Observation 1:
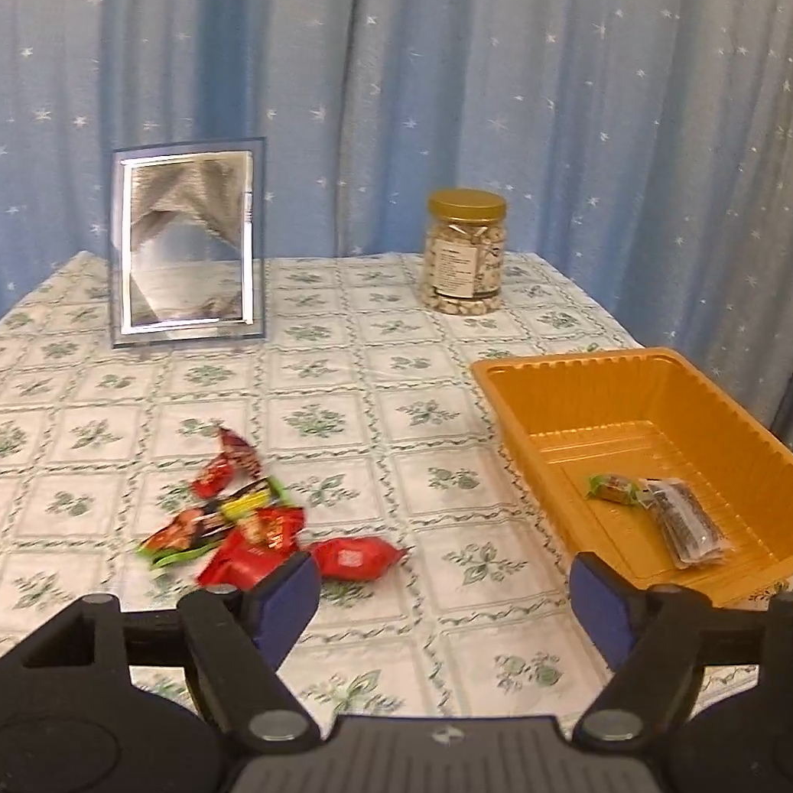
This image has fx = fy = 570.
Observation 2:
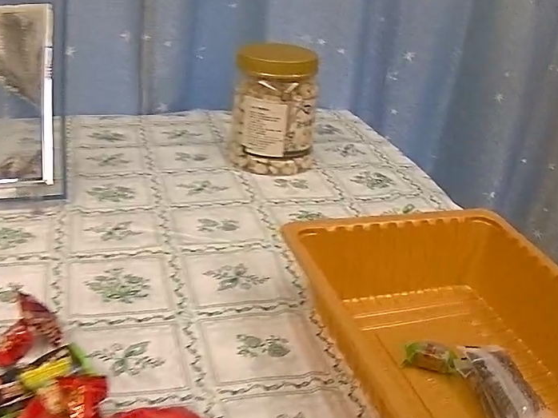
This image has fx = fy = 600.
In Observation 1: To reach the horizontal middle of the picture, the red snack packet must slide right.
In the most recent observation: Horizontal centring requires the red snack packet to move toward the right.
